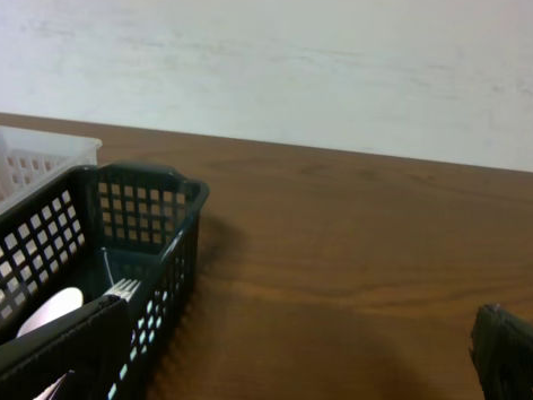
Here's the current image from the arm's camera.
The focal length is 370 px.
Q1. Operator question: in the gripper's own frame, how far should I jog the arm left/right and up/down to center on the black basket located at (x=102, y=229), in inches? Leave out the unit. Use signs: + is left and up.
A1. 7.2, -3.9

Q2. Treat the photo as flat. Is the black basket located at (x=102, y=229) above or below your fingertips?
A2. above

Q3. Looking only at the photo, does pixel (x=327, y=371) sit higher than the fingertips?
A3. no

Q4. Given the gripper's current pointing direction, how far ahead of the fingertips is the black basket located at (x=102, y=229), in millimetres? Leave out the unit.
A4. 220

